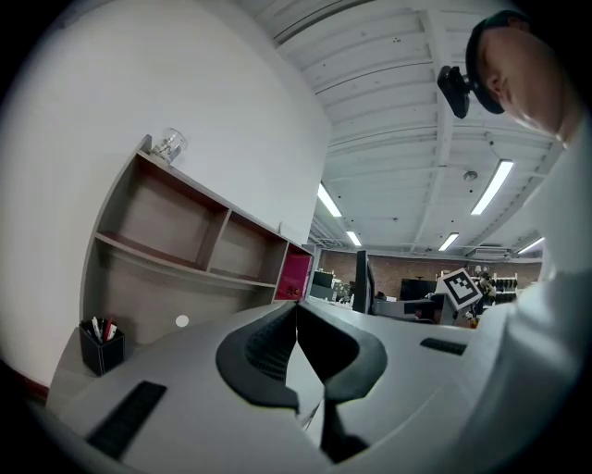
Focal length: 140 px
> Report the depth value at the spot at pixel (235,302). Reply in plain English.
Looks like 0.56 meters.
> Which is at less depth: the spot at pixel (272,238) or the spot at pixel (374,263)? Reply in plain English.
That's the spot at pixel (272,238).
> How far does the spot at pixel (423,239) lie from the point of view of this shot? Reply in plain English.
Roughly 3.34 meters.
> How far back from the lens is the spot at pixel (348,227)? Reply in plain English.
Roughly 4.25 meters from the viewpoint.
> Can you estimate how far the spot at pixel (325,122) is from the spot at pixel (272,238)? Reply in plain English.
It's about 1.47 meters.
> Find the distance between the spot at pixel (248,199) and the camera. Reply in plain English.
The depth is 0.60 meters.
